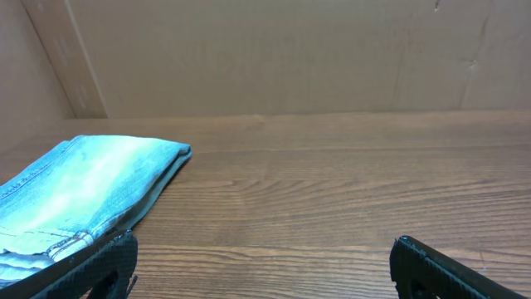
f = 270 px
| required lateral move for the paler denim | left |
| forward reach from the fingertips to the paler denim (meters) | 0.198 |
